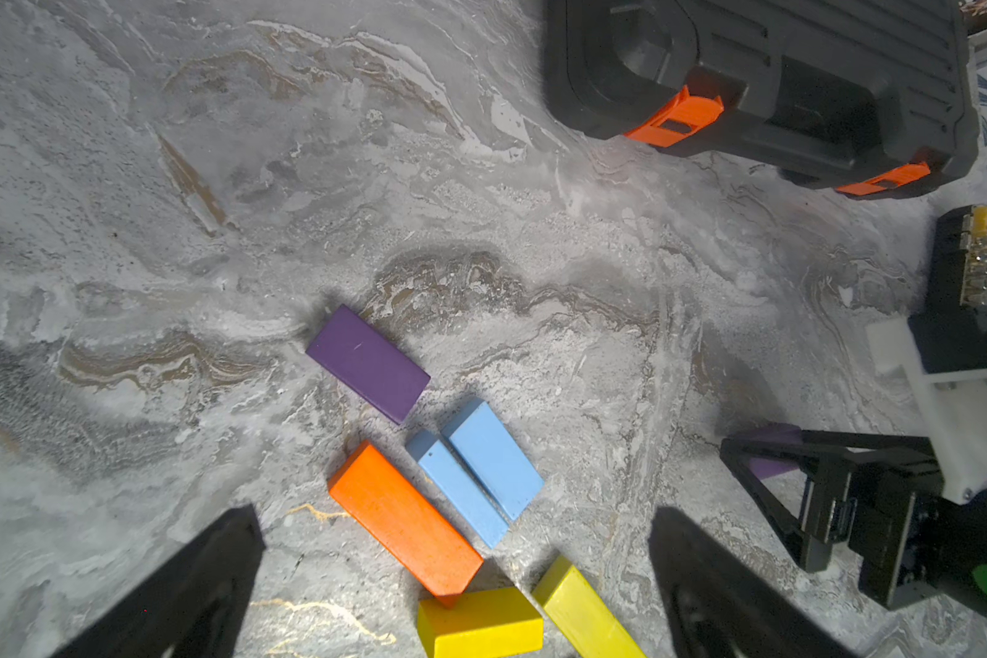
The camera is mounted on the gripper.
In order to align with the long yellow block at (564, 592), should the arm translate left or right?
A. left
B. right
B
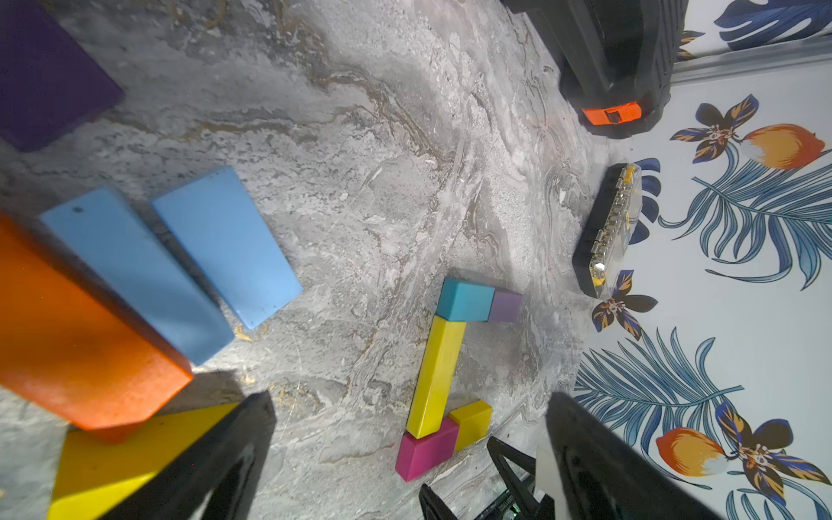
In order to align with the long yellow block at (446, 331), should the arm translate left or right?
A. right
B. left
A
